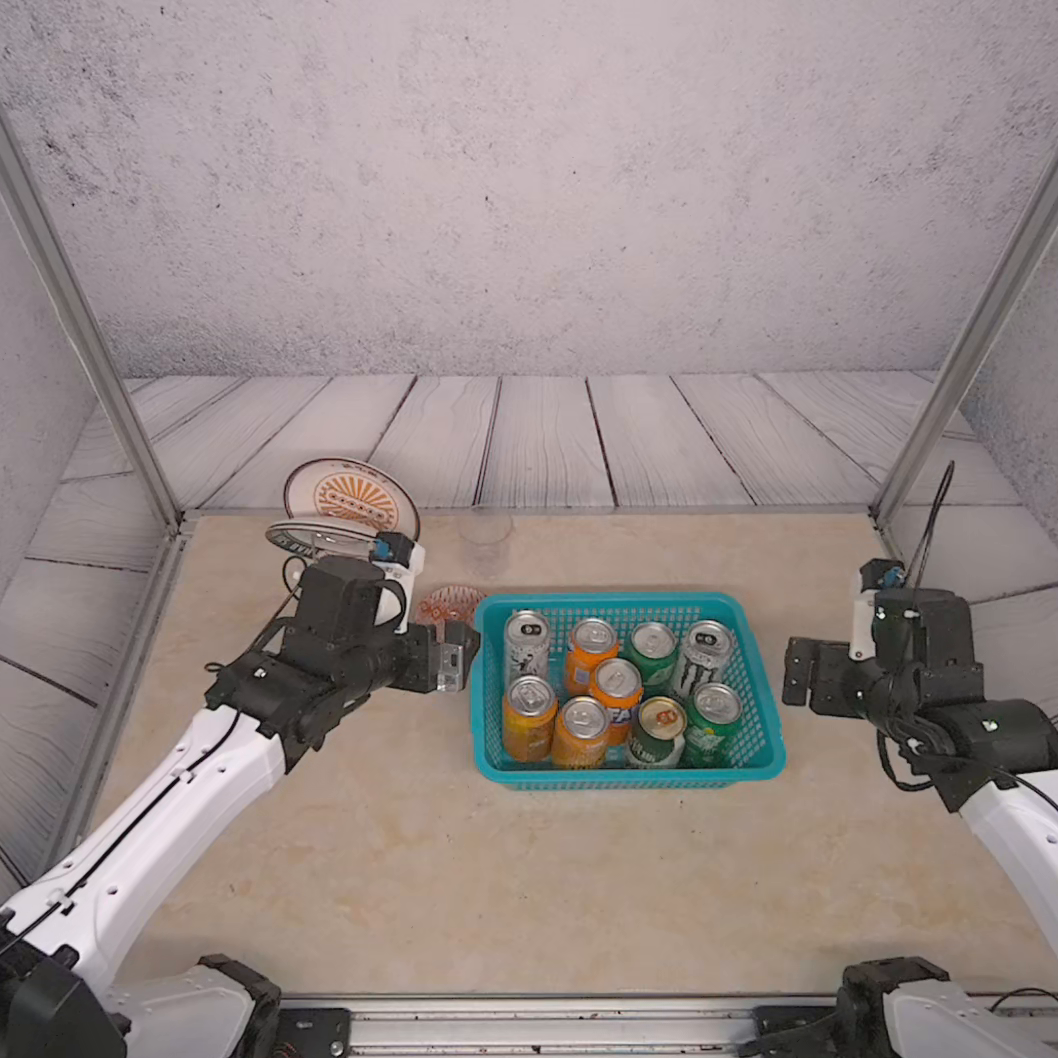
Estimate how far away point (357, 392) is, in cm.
109.6
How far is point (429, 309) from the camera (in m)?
1.001
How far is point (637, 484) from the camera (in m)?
1.232
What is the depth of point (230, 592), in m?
1.135
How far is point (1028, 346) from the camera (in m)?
0.948
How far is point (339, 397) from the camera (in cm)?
110.2
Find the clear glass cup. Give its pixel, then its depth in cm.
(489, 532), 112.6 cm
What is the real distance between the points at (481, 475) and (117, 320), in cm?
55.8
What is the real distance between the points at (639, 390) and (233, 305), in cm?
56.9
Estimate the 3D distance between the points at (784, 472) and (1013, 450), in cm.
31.4
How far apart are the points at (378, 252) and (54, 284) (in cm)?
40.3
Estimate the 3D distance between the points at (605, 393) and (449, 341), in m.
0.238
